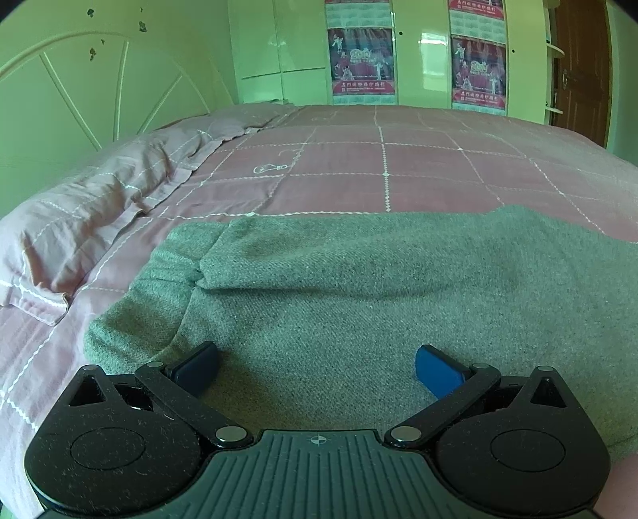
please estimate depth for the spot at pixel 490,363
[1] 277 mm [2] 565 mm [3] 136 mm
[3] 136 mm
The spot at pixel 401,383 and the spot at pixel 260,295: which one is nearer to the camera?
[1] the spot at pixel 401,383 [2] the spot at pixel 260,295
[1] the spot at pixel 401,383
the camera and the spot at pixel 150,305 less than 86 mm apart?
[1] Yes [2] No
[2] No
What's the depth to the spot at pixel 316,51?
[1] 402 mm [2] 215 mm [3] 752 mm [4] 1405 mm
[4] 1405 mm
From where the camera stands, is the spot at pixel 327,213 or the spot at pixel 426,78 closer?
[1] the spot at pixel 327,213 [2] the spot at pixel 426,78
[1] the spot at pixel 327,213
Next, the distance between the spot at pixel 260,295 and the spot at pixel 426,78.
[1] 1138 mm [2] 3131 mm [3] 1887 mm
[3] 1887 mm
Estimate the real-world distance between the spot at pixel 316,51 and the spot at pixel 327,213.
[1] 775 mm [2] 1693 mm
[2] 1693 mm
